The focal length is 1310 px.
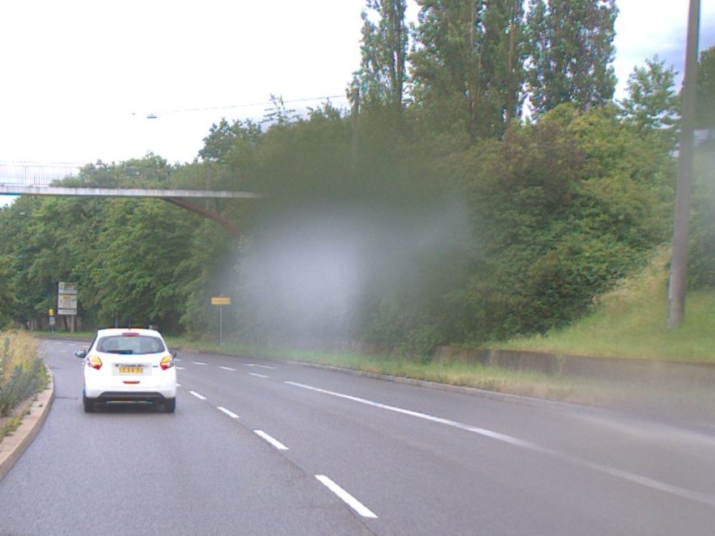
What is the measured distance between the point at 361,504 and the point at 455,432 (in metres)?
8.39

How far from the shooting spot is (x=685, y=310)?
31.2 meters

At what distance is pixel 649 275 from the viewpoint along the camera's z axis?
122 feet

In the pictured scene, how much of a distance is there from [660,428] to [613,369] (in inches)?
301

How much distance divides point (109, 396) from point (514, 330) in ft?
59.8

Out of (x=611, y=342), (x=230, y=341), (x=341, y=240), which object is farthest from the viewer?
(x=230, y=341)

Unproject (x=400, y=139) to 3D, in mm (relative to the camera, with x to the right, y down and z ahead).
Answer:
(2494, -7220, 78510)

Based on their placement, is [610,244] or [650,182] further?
[650,182]

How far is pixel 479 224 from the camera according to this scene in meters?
40.2

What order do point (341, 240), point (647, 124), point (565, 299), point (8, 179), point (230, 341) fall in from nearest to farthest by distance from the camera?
1. point (565, 299)
2. point (647, 124)
3. point (341, 240)
4. point (8, 179)
5. point (230, 341)

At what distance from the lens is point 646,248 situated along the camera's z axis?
4006 cm

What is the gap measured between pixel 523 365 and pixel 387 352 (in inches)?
519

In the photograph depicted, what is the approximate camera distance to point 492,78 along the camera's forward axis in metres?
79.6

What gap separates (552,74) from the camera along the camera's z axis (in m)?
69.5

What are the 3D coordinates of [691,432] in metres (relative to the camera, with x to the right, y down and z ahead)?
(5.08, 2.41, 20.60)

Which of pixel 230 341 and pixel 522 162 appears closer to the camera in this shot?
pixel 522 162

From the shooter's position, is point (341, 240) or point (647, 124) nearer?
point (647, 124)

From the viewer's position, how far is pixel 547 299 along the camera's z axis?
37.8 meters

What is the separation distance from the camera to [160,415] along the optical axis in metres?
23.3

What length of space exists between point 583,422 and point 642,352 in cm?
674

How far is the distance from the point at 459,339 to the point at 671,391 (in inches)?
705

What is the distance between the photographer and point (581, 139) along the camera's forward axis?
4681 centimetres

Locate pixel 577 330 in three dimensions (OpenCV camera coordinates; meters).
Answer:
(5.95, 1.64, 36.52)
